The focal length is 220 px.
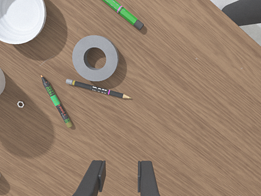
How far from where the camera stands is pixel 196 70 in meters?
0.321

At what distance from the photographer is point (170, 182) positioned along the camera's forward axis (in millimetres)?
373

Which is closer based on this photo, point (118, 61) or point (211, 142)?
point (118, 61)

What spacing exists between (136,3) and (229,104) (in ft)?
0.672

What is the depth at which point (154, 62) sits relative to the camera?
0.321m

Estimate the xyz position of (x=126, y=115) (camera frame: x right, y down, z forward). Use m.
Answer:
(-0.007, 0.028, 0.346)

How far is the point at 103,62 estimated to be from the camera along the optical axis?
326 millimetres

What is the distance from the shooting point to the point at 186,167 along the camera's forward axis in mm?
364

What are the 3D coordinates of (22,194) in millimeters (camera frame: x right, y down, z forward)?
(-194, 173, 396)

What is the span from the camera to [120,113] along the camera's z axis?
345 mm

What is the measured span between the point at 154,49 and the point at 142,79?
4.7 cm

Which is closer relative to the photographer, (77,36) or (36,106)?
(77,36)

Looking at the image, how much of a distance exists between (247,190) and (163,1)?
1.122ft

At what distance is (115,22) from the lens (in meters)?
0.310

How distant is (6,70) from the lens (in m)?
0.337

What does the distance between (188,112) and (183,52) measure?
0.094 metres
